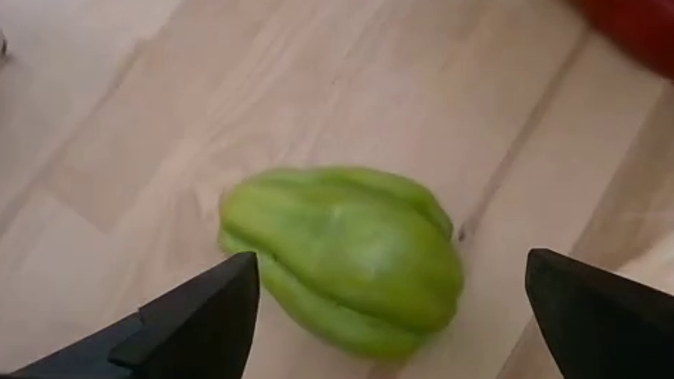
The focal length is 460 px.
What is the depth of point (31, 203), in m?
0.227
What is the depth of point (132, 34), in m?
0.241
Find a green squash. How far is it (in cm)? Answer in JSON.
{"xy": [346, 260], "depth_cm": 16.4}
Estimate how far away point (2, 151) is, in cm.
23.2
